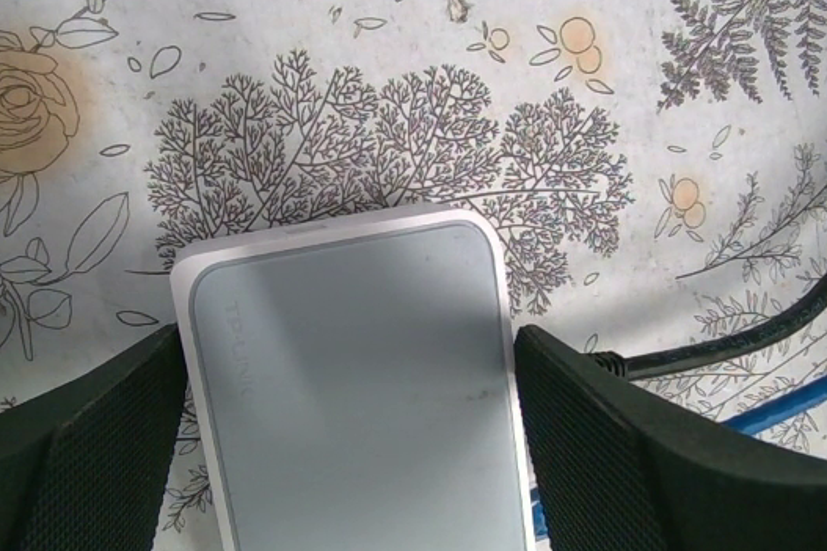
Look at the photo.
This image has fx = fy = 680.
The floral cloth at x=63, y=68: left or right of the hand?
Left.
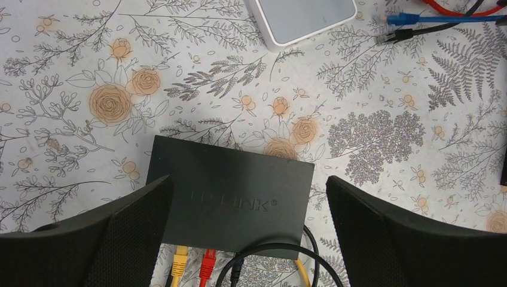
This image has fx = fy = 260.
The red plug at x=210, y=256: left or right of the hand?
Left.
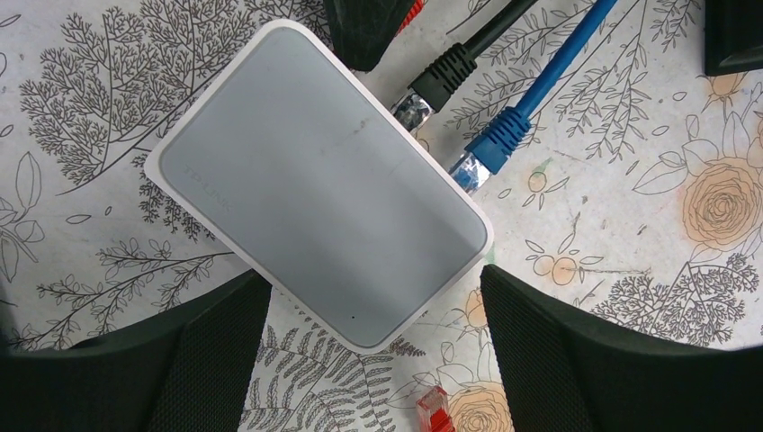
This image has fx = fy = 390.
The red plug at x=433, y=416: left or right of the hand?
Right.
